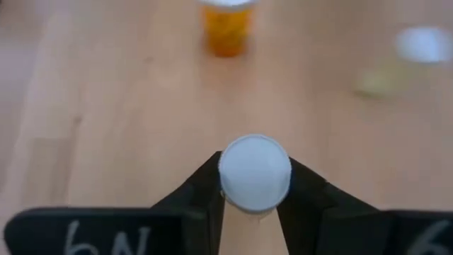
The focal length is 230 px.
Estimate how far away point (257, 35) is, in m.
0.214
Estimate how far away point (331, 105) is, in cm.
19.8
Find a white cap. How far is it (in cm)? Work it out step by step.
Location: (253, 163)
Endpoints: (255, 134), (255, 212)
Size in the image = 212 - 134 = 78 px
Actual size ~ 2.9 cm
Depth = focal length * actual size / size in the image = 230 * 2.9 / 78 = 8.6 cm
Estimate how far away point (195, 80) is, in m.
0.198
